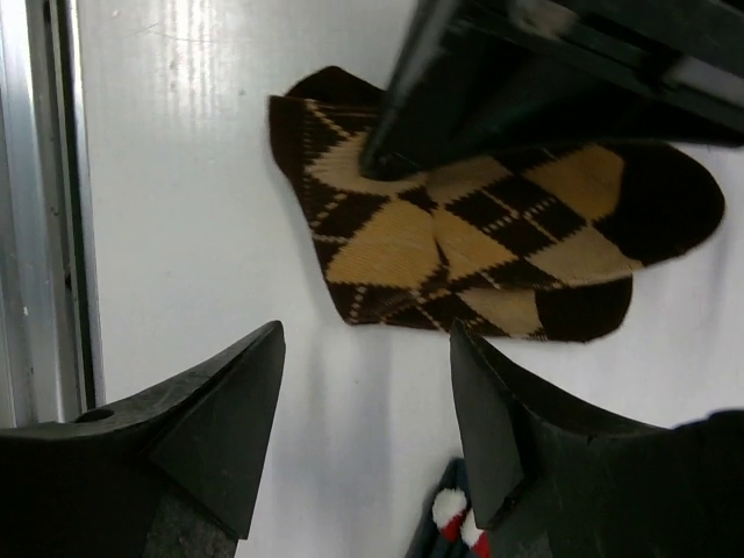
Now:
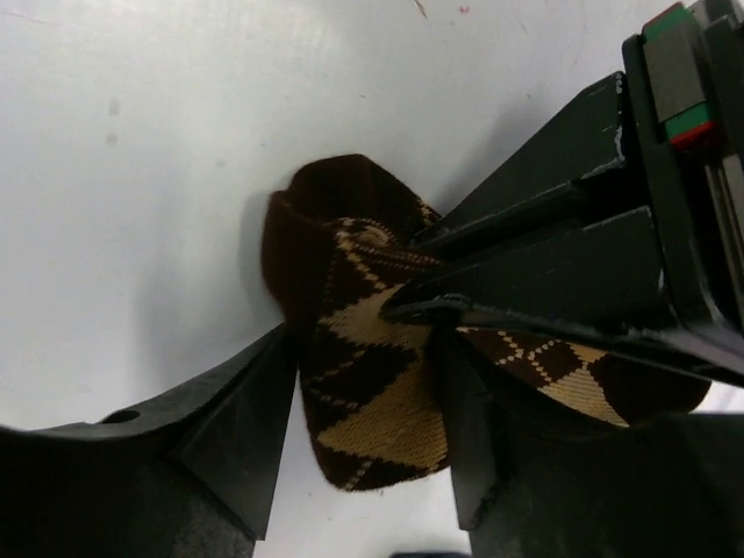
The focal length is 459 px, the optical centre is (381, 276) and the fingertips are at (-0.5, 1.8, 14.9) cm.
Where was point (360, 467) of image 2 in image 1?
[358, 293]
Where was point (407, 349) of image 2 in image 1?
[383, 196]
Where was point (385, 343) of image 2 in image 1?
[364, 192]
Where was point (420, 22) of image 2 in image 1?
out of view
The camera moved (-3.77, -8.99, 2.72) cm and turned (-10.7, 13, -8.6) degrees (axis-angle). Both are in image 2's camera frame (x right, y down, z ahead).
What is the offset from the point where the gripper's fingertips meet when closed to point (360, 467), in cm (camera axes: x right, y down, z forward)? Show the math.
In image 1: (358, 293)
Lens distortion: small
With the camera's turn undone = (358, 293) rotated by (10.7, -13, 8.6) degrees = (254, 194)
Parallax in y = 194 - 467 = -273 px
Pixels from centre = 194 - 276 = -82 px
Depth = (focal length * move down - pixels from centre * move ahead) / parallax = (459 * (-8.99) - (-82) * 2.72) / (-273) = (-4126.41 - (-223.04)) / (-273) = -3903.37 / (-273) = 14.3 cm
Right of the camera = (x - centre x) * depth / focal length = (360 - 381) * 14.3 / 459 = -0.7 cm
Down from the camera = (y - centre y) * depth / focal length = (467 - 276) * 14.3 / 459 = 6.0 cm
From the fingertips = (right, down, depth) - fingertips = (-0.7, 6.0, 14.3) - (-0.5, 1.8, 14.9) = (-0.2, 4.2, -0.6) cm
Would the fingertips close on that exact spot? no
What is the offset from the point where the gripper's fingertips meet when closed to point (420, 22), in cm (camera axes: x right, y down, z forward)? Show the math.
In image 1: out of view, so can't triangulate
Depth ~ 13.2 cm
Right of the camera = (x - centre x) * depth / focal length = (420 - 381) * 13.2 / 459 = 1.1 cm
Down from the camera = (y - centre y) * depth / focal length = (22 - 276) * 13.2 / 459 = -7.3 cm
From the fingertips = (right, down, depth) - fingertips = (1.1, -7.3, 13.2) - (-0.5, 1.8, 14.9) = (1.6, -9.1, -1.7) cm
Would the fingertips close on that exact spot? no
